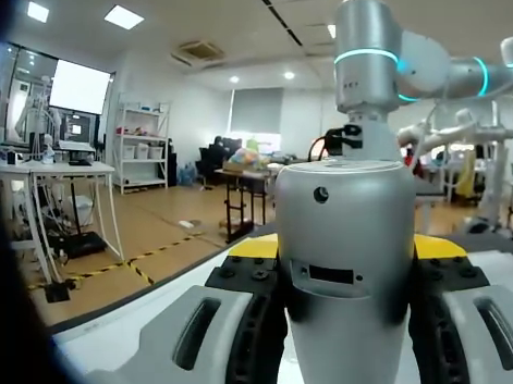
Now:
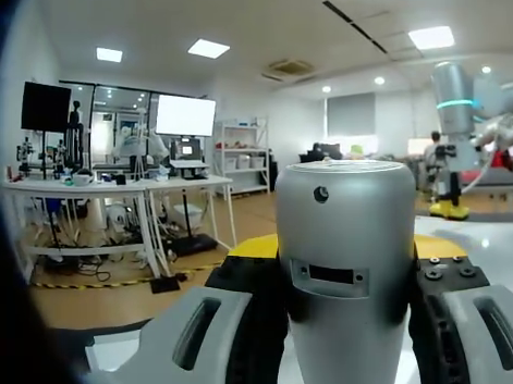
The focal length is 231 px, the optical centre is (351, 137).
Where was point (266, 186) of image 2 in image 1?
[164, 180]
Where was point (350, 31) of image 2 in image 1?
[267, 15]
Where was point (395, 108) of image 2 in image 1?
[303, 106]
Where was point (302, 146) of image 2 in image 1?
[203, 138]
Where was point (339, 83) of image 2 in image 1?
[248, 74]
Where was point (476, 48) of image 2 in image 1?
hidden
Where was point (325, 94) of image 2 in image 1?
[232, 84]
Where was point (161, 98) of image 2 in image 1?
[59, 64]
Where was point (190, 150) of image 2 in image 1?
[79, 130]
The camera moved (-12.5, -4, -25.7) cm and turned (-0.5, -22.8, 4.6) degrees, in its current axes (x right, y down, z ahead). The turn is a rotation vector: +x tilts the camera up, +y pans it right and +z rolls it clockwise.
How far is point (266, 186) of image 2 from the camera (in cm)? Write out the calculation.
In image 1: (164, 180)
Lens distortion: too large to triangulate
Depth by eye ≈ 484.4 cm
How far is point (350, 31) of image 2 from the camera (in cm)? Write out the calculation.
In image 1: (267, 15)
Lens distortion: too large to triangulate
Depth by eye ≈ 300.6 cm
